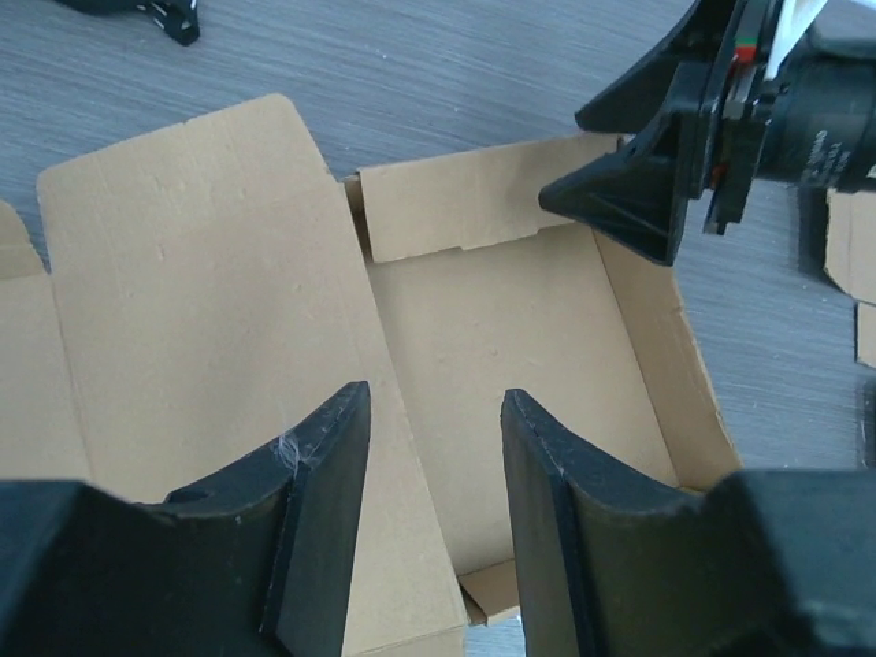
fingertip-to-brown cardboard box seen at column 205, row 307 distance: 20 centimetres
